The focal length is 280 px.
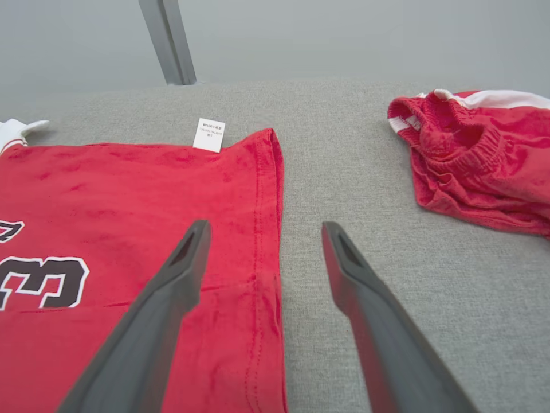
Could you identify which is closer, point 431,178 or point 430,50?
point 431,178

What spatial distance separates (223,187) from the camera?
242mm

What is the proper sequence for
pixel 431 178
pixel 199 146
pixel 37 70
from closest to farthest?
pixel 431 178, pixel 199 146, pixel 37 70

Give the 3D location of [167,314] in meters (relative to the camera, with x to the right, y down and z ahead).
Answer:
(-0.028, 0.028, 0.071)

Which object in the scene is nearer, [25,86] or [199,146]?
[199,146]

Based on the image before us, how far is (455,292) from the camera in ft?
0.62

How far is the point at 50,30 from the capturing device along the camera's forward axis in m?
0.57

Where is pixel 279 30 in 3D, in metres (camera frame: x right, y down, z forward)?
(0.010, -0.374, 0.601)

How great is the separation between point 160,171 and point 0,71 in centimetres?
73.5

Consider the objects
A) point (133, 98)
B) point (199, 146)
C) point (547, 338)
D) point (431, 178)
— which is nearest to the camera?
point (547, 338)

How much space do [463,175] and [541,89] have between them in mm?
783

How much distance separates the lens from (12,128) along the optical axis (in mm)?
316

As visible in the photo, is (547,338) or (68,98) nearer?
(547,338)

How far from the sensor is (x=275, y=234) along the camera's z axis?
0.692ft

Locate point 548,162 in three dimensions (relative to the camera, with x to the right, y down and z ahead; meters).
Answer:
(0.185, -0.030, 0.198)

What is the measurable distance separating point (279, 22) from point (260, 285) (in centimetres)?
59.8

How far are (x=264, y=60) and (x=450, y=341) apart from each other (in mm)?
642

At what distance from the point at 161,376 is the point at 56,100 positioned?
1.582 ft

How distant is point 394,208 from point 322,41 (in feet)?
1.74

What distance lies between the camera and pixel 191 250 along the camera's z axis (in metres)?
0.09

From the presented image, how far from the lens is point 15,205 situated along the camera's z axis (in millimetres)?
238

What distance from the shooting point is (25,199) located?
0.793 feet

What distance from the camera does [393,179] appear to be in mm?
250
